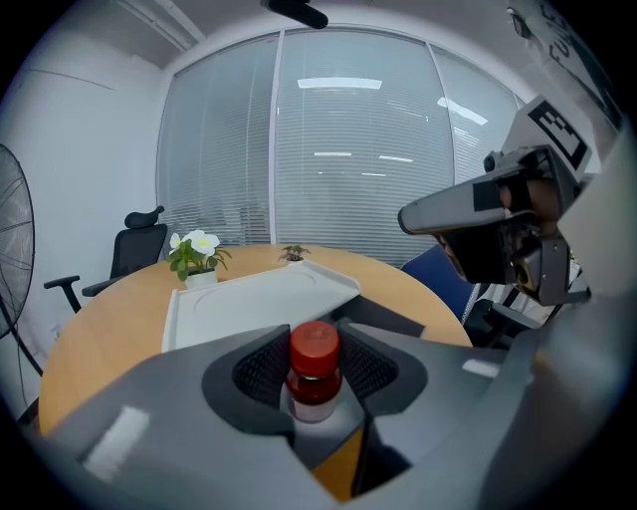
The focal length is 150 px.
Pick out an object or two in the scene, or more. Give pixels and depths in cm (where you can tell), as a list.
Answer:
- bottle (315, 370): 8.2 cm
- black office chair (135, 244)

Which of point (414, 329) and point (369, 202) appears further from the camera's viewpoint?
point (369, 202)

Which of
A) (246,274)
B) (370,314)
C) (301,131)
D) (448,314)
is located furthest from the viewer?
(301,131)

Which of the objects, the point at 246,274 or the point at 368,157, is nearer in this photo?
the point at 246,274

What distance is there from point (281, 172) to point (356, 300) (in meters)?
0.809

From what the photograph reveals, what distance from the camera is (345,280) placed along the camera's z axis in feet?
0.779

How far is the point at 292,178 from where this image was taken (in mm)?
778

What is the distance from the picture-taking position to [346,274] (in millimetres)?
465

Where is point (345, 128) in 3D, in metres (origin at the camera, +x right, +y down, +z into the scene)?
(0.158, -0.694, 0.678)

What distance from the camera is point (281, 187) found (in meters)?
0.794

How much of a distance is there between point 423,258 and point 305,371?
2.639ft

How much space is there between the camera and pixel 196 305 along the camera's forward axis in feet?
0.535

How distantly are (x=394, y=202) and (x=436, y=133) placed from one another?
0.551 meters

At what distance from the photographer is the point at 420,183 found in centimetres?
72.4

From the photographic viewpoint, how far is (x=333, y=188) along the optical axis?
0.777 metres

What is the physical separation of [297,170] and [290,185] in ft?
0.302

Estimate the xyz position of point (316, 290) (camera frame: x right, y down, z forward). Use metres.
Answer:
(-0.002, 0.054, 0.225)

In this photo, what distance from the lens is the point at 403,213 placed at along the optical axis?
0.116 meters
